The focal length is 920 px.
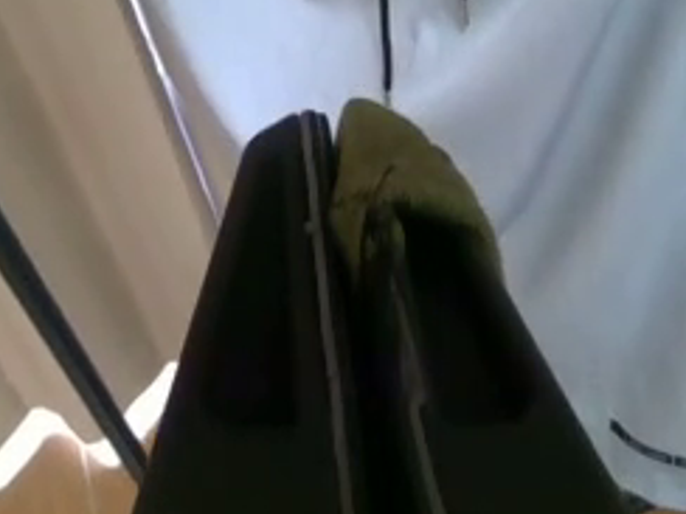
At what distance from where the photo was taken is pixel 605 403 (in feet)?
2.627

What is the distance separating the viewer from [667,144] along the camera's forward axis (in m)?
0.528

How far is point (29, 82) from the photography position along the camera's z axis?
85.9 centimetres

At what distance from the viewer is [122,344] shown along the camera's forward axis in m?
1.150

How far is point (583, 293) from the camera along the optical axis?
67.5 cm

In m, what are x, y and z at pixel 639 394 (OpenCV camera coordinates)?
(0.236, 0.110, 0.774)

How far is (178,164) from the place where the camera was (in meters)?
0.990

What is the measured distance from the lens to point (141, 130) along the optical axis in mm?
943

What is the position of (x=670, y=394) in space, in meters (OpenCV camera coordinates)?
(0.252, 0.106, 0.748)

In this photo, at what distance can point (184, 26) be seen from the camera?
0.636 m

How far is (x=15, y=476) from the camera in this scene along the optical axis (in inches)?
49.42

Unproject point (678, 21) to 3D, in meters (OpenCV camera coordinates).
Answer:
(0.162, -0.116, 0.455)
